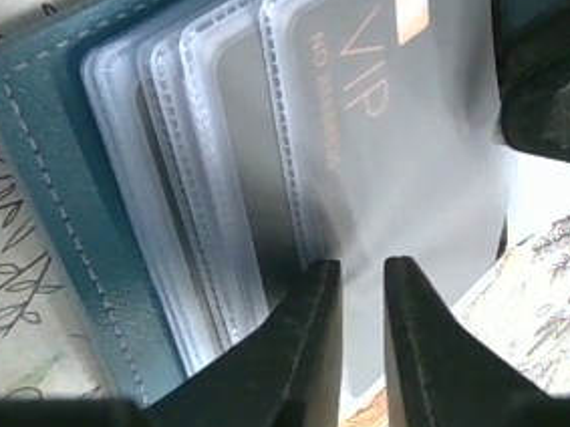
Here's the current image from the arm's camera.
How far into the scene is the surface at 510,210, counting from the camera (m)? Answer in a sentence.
The range from the camera to the surface at 510,210 is 0.202 metres.
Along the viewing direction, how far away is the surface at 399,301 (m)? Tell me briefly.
The surface at 399,301 sits 0.120 metres from the camera.
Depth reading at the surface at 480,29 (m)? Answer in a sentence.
Along the camera's viewing axis, the surface at 480,29 is 0.160 metres out.
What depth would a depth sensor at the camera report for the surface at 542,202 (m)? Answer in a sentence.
From the lens, the surface at 542,202 is about 0.214 metres away.
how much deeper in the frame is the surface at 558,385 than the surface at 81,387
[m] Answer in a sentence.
Taking the surface at 81,387 as the reference, the surface at 558,385 is farther away by 0.128 metres.
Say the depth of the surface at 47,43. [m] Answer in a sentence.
The photo places the surface at 47,43 at a depth of 0.115 metres.
